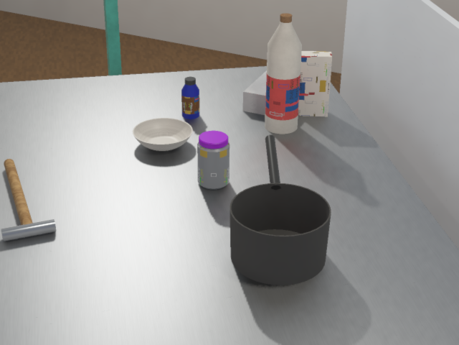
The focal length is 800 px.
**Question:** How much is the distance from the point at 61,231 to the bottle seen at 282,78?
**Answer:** 0.71m

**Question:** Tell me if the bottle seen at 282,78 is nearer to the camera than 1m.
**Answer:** no

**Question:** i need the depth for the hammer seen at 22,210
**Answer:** 1.74m

